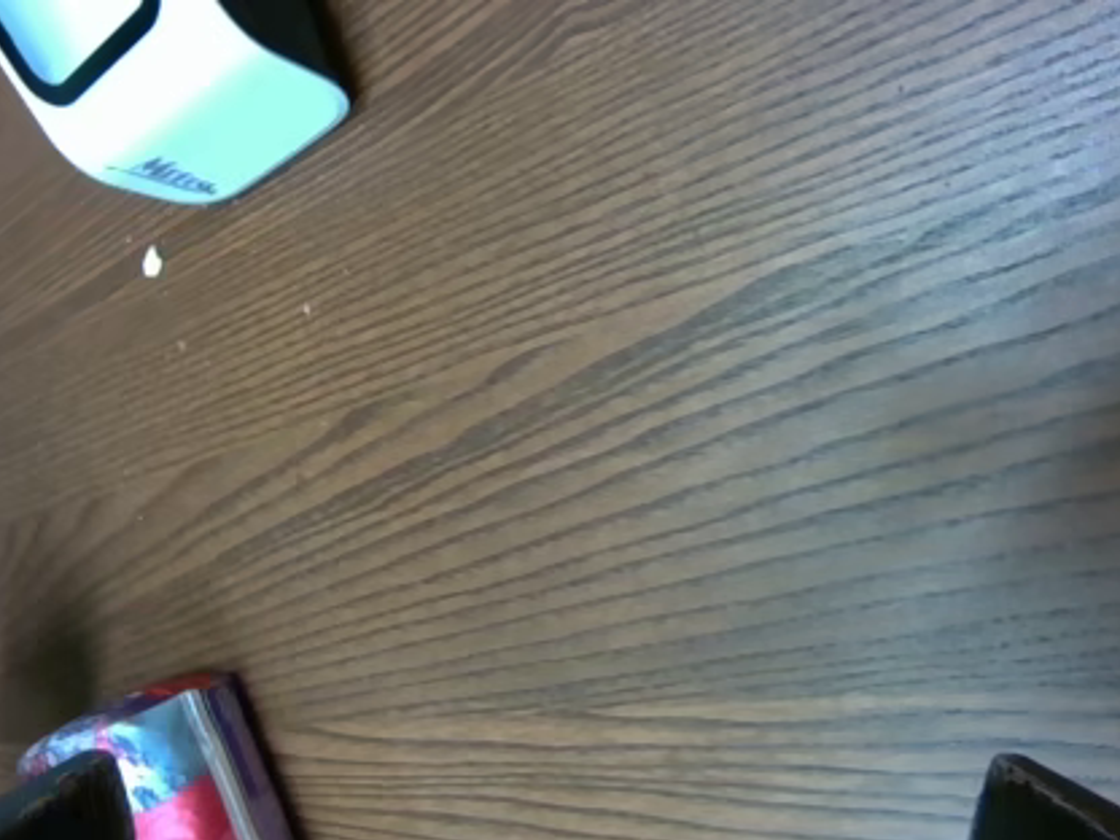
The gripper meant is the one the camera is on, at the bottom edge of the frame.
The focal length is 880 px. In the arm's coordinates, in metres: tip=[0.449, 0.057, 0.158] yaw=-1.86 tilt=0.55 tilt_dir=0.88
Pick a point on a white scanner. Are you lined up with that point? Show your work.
White scanner: pixel (181, 92)
Going straight down, the gripper lands at: (851, 495)
Offset right in the picture: about -0.192 m
Offset up in the picture: about 0.111 m
Picture right, in the arm's axes = (cos(yaw), sin(yaw)) = (cos(-1.86), sin(-1.86)) = (-0.285, -0.958)
Picture up, in the arm's axes = (-sin(yaw), cos(yaw)) = (0.958, -0.285)
Move = offset right * picture right + offset up * picture up = -0.192 * (-0.285, -0.958) + 0.111 * (0.958, -0.285) = (0.161, 0.152) m
Goal = tip + move = (0.449, 0.057) + (0.161, 0.152) = (0.610, 0.209) m
Length of the move = sqrt(0.161^2 + 0.152^2) = 0.221 m
Lined up (within 0.02 m)? 0.221 >= 0.02, so no
